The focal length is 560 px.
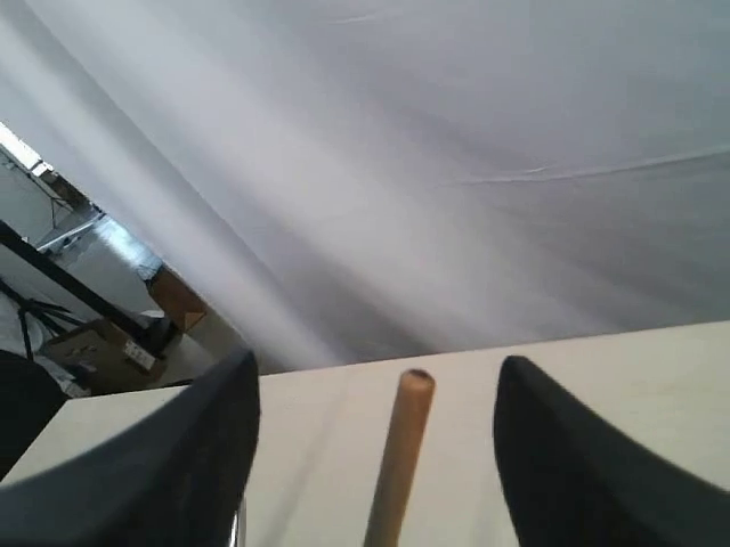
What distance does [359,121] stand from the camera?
0.64 m

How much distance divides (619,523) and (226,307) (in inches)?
35.62

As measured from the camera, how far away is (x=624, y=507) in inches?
2.55

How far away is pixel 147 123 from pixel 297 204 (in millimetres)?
239

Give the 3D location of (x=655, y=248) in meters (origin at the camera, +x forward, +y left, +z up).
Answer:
(0.608, -0.312, 0.003)

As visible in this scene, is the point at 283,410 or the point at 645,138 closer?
the point at 283,410

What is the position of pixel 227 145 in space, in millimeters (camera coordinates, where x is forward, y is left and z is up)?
(730, 177, 138)

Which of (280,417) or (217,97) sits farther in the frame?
(217,97)

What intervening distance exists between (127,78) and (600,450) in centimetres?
76.8

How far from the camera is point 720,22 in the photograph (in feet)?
1.45

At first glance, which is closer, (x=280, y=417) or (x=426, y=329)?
(x=280, y=417)

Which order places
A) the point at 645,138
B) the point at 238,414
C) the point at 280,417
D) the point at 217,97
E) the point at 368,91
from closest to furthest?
the point at 238,414
the point at 280,417
the point at 645,138
the point at 368,91
the point at 217,97

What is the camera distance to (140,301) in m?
3.29

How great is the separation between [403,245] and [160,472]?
67.9 centimetres

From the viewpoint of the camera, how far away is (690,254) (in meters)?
0.60

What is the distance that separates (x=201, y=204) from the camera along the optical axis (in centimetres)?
85.7

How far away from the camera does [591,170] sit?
1.877 feet

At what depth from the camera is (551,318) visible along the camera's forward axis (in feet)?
2.44

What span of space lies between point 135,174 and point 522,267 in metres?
0.56

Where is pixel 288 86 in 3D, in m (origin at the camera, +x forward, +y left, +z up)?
(0.646, 0.088, 0.190)

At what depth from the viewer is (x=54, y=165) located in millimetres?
884

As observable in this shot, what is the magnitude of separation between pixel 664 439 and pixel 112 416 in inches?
21.85

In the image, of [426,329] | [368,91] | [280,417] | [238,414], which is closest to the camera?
[238,414]
